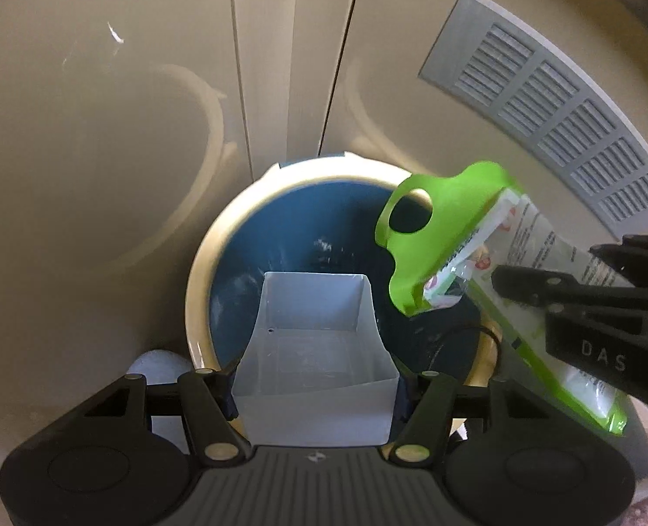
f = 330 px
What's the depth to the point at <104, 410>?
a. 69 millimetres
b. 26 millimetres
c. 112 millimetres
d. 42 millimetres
a.
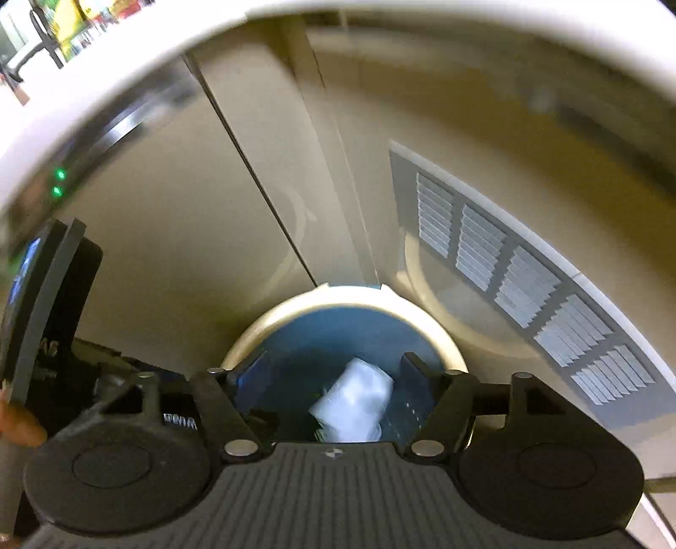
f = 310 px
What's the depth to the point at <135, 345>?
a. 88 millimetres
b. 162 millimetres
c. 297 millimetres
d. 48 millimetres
c.
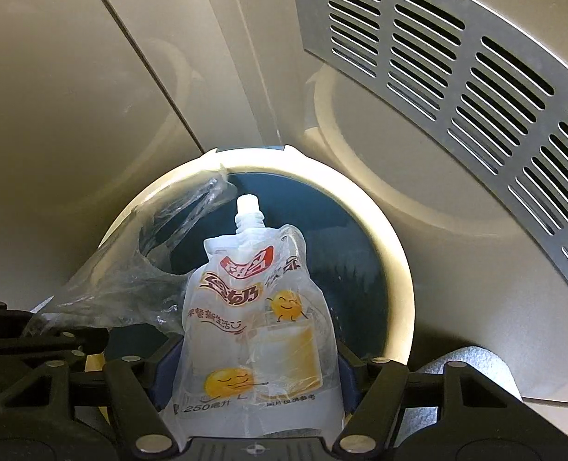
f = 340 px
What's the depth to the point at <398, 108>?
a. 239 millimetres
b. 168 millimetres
b.
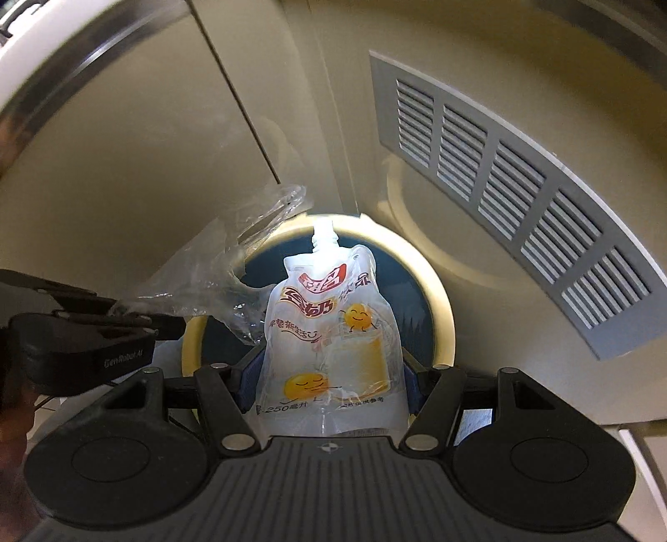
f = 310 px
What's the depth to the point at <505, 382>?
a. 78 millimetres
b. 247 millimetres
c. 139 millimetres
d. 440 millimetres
a.
